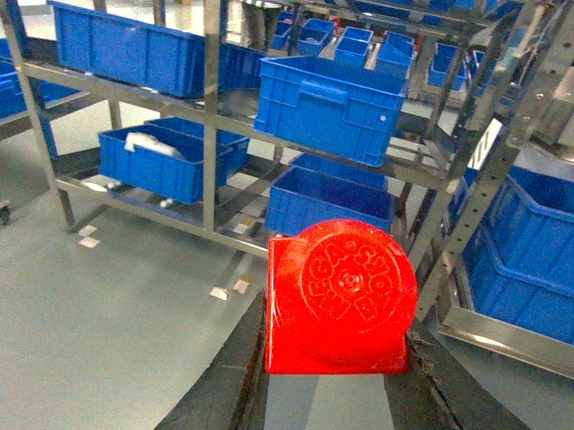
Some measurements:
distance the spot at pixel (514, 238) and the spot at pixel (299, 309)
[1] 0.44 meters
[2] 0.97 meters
[2] 0.97 meters
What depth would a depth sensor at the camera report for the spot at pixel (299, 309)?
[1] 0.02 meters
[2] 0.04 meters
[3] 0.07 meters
[3] 0.07 meters
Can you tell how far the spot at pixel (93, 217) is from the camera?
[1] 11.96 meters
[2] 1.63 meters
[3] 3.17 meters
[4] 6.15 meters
[2] 1.63 meters
